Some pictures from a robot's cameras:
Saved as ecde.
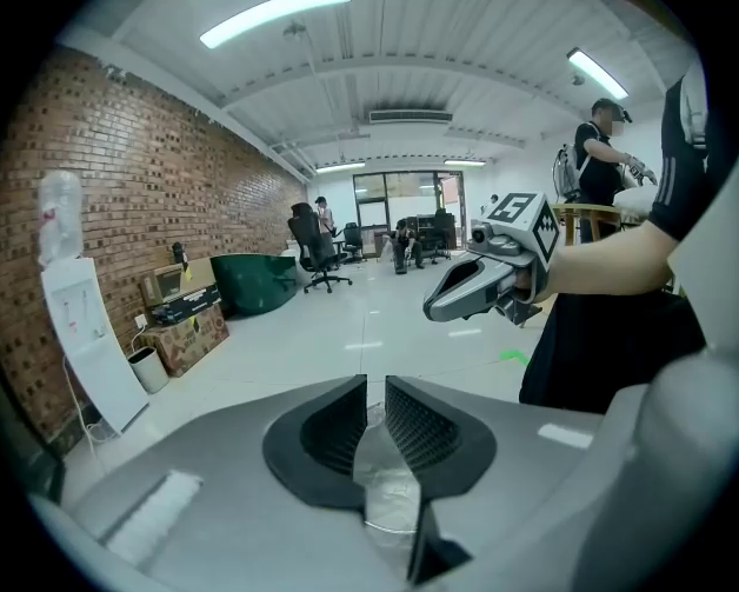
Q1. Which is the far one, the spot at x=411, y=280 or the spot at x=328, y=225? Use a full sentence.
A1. In this photo, of the spot at x=411, y=280 and the spot at x=328, y=225, the more distant one is the spot at x=328, y=225.

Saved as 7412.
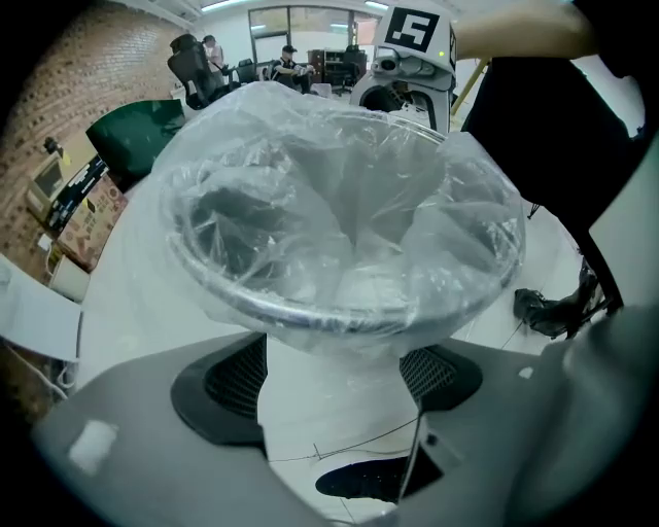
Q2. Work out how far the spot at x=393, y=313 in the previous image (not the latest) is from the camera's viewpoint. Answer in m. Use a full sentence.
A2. The spot at x=393, y=313 in the previous image (not the latest) sits 1.42 m from the camera.

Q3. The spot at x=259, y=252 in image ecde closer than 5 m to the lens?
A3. yes

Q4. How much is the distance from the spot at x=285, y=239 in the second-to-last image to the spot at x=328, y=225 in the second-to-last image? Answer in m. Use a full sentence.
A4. The distance of the spot at x=285, y=239 in the second-to-last image from the spot at x=328, y=225 in the second-to-last image is about 0.99 m.

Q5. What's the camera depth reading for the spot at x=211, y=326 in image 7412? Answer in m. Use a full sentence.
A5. The photo places the spot at x=211, y=326 in image 7412 at a depth of 0.29 m.

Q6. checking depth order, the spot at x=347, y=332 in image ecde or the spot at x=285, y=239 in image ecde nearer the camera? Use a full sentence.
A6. From the camera's viewpoint, the closer of the spot at x=347, y=332 in image ecde and the spot at x=285, y=239 in image ecde is the spot at x=347, y=332 in image ecde.

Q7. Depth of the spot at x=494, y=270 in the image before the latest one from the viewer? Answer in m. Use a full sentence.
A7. The spot at x=494, y=270 in the image before the latest one is at a depth of 0.16 m.

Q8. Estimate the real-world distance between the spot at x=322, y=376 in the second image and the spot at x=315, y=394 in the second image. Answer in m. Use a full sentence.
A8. Measured in 3D, the distance from the spot at x=322, y=376 in the second image to the spot at x=315, y=394 in the second image is 0.04 m.

